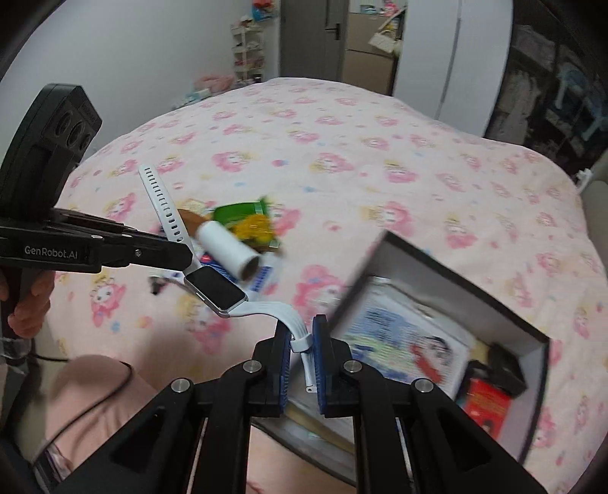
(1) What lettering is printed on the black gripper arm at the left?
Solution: GenRobot.AI
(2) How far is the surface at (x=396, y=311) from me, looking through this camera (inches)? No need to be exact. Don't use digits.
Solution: ten inches
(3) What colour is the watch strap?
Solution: The watch strap is white.
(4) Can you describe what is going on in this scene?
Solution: Two grippers are holding a smartwatch by its strap above a bed or similar surface covered in patterned fabric. An open box with several items in it sits on the right, and a small pile of assorted things lies behind the watch. Part of a room with a door and some shelving is visible in the background.
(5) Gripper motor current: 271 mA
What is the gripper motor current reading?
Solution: 271 mA
